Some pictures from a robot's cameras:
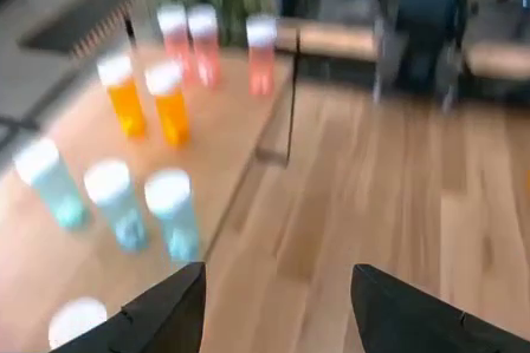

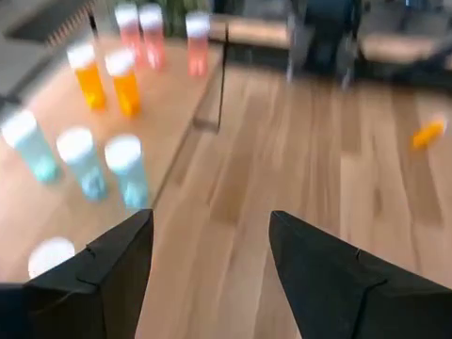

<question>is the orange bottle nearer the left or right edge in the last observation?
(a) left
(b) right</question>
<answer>(a)</answer>
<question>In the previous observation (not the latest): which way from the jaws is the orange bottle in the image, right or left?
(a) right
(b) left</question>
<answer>(b)</answer>
